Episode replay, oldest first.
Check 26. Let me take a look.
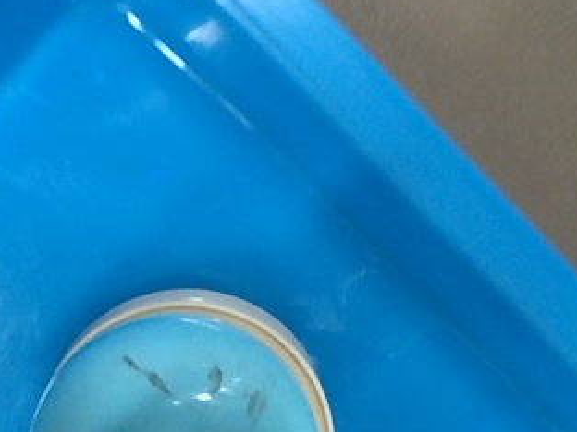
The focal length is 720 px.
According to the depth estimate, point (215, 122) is 16.2 cm from the camera.
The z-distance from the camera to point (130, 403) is 12.5 cm.
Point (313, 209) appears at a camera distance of 16.7 cm.
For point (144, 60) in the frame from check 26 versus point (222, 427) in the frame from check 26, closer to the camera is point (222, 427) in the frame from check 26.
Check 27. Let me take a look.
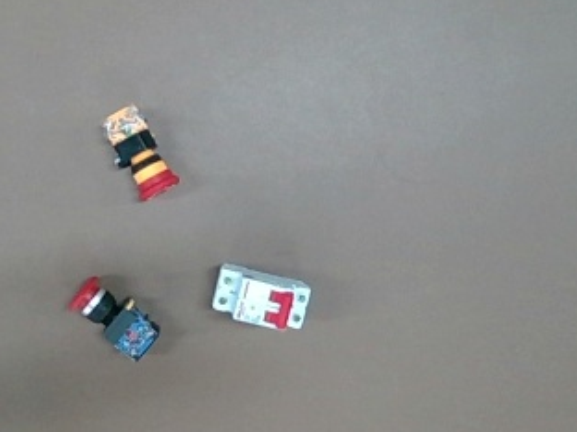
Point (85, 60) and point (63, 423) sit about 32.9 cm from each other.
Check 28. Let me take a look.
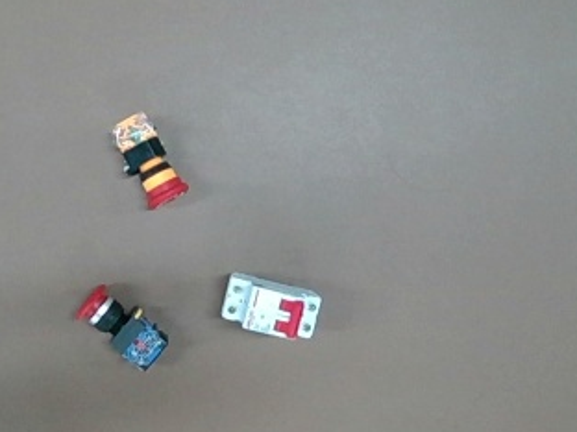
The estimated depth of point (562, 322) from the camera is 66.5 cm.
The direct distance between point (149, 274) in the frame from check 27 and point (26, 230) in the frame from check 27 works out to 11.5 cm.
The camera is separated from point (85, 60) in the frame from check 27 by 61.2 cm.
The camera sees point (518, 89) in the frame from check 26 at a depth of 17.4 cm.
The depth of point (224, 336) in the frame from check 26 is 13.3 cm.
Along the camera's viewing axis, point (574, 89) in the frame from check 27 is 66.0 cm out.
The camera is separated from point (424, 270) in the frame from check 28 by 65.0 cm.
